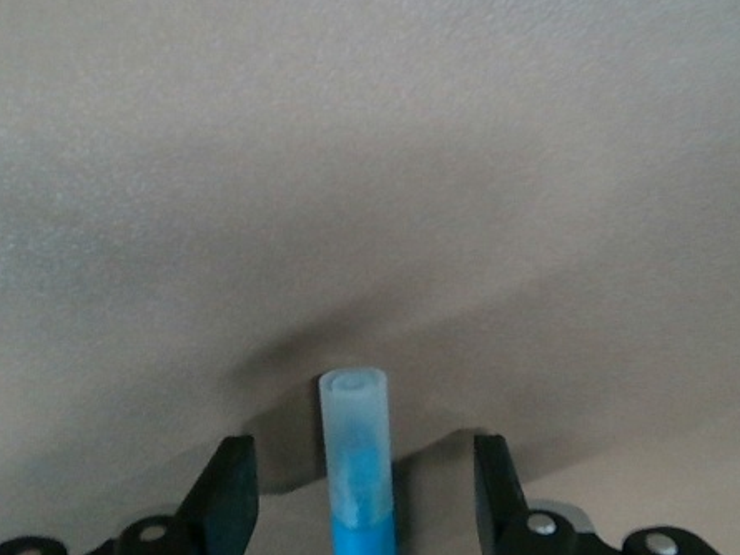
What's the range from the camera to the blue marker @ [360, 487]? Report lengths in mm.
about 155 millimeters
Looking at this photo, what's the depth of the surface at [702, 233]? Report lengths in mm.
about 144 millimeters
Let me know the depth of the surface at [675, 338]. Report lengths in mm.
about 152 millimeters
What is the direct line distance between the surface at [569, 152] and the surface at [246, 376]? Report lengths in mm.
about 92 millimeters
